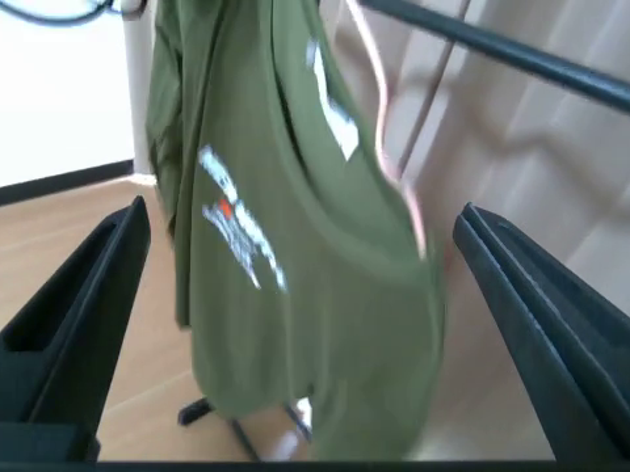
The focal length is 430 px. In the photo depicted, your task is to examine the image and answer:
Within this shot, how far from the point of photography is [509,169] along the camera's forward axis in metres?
0.656

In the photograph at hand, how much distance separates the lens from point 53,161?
1.749m

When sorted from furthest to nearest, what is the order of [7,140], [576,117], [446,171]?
1. [7,140]
2. [446,171]
3. [576,117]

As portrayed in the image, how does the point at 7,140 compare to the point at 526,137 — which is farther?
the point at 7,140

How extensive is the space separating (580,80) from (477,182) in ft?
1.215

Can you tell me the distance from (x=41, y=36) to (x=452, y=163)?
153.5 centimetres

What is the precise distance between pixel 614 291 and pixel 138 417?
1.125 meters

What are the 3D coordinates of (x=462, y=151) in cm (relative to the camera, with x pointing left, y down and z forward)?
(-24.2, -13.8, 72.3)

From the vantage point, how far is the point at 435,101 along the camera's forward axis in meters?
0.653

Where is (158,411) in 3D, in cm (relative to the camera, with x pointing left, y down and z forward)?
(44.4, 50.0, 116.5)

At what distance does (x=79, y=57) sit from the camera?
1572 millimetres

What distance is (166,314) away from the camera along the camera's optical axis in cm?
143.4

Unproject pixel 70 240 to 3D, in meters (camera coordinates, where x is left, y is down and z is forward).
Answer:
(0.968, 0.019, 1.599)

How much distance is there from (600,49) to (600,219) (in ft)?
0.707

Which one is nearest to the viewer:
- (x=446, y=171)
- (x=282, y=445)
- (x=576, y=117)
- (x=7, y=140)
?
(x=576, y=117)

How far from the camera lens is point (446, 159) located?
0.729 metres

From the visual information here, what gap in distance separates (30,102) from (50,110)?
77 millimetres

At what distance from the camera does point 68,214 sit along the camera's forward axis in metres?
1.699

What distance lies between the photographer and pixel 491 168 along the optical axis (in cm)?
70.6

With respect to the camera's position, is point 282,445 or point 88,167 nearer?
point 282,445

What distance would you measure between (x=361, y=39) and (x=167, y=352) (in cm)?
106.4

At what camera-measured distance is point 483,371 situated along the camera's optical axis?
32.26 inches

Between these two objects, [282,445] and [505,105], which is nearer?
[505,105]
